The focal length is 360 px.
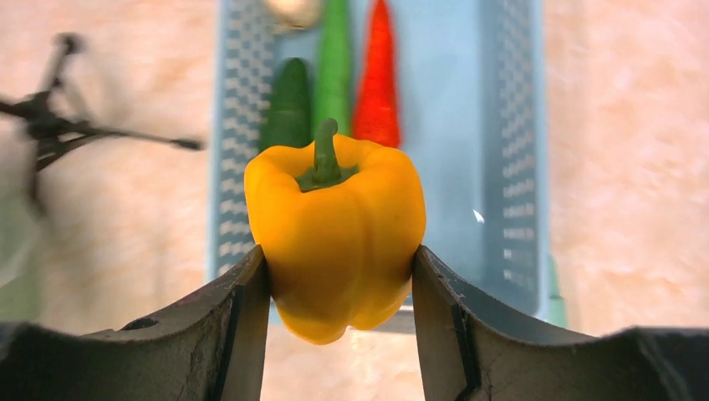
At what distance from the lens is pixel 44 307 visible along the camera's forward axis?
36.0 centimetres

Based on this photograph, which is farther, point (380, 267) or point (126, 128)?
point (126, 128)

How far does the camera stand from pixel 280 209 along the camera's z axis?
0.116 m

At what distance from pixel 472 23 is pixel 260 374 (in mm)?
305

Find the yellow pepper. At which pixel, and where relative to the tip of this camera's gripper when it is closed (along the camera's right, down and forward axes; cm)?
(334,235), offset (-0.2, -1.0, -3.3)

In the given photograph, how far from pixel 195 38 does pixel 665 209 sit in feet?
1.411

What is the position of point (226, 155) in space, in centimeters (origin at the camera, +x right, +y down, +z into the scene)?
(-8.9, -3.3, 24.9)

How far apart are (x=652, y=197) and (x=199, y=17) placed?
0.425m

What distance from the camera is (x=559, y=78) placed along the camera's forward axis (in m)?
0.286

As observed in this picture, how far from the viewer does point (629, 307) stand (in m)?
0.265

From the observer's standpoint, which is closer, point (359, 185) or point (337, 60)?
point (359, 185)

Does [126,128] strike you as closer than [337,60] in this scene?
No

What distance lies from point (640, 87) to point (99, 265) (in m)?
0.500

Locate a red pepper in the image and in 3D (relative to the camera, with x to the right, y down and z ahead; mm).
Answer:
(377, 93), at (18, -85, 280)

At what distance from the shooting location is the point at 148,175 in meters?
0.350

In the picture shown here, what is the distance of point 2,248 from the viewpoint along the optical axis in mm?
326

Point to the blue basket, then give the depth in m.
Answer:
(509, 158), 0.258 m

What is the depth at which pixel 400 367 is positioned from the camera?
0.292m

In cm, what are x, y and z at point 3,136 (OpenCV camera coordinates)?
(-34.1, -6.5, 34.7)

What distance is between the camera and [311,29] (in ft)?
1.056
